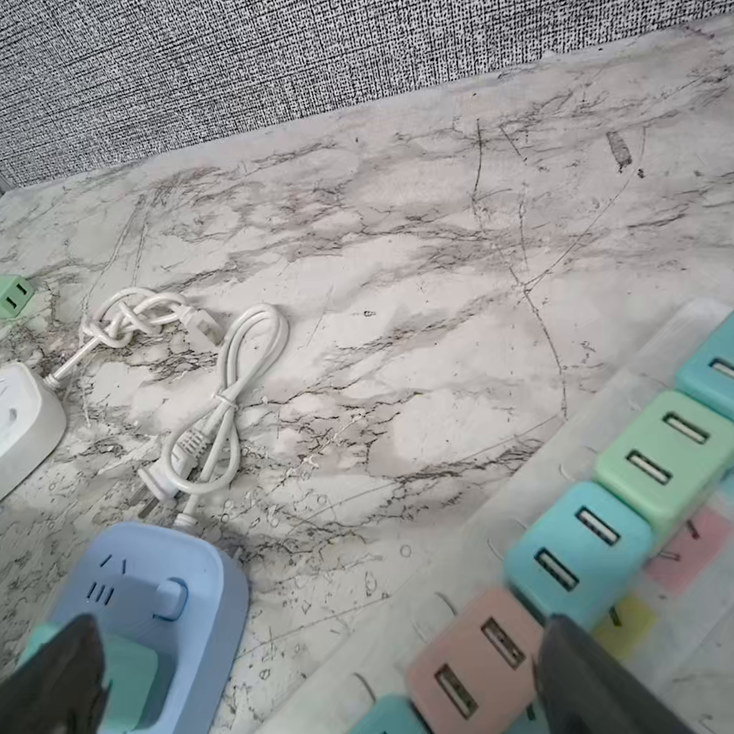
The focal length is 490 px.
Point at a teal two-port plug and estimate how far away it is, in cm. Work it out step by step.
Position in the image: (580, 554)
Edges: (531, 608), (627, 506)
Apparent size = √((627 - 531)² + (608 - 506)²) = 140 px
Physical size ≈ 4.2 cm
Depth = focal length · physical size / apparent size = 490 · 4.2 / 140 = 14.7 cm
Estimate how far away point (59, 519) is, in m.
0.338
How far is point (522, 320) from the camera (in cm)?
29.7
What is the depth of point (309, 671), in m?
0.227
